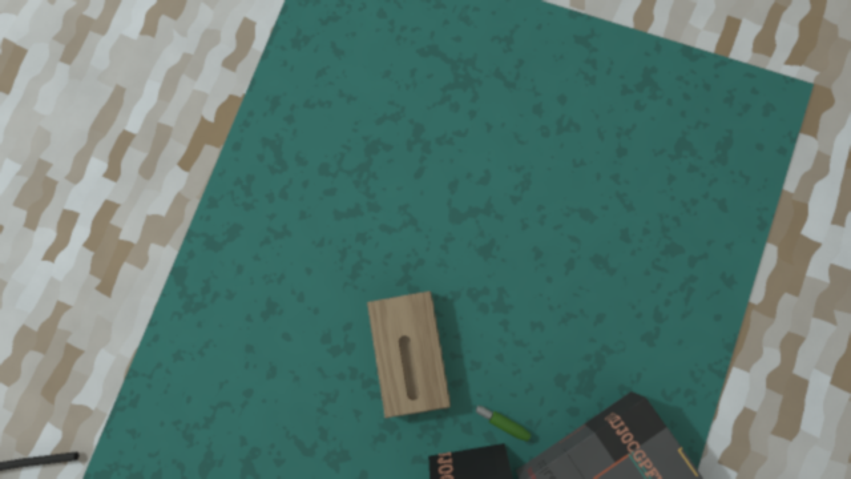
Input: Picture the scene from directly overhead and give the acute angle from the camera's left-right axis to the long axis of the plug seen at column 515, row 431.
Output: 29 degrees
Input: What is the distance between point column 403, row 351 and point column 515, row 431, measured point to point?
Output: 89 mm
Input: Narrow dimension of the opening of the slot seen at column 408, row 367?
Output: 8 mm
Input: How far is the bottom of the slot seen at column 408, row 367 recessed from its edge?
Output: 7 mm
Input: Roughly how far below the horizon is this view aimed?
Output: 81 degrees
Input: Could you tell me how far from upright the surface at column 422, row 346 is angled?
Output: 90 degrees
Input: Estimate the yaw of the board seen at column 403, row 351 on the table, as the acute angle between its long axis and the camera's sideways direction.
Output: 80 degrees
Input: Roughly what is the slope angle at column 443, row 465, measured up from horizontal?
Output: 58 degrees
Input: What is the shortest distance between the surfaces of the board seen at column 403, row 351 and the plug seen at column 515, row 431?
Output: 17 mm
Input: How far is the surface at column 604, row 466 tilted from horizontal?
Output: 0 degrees
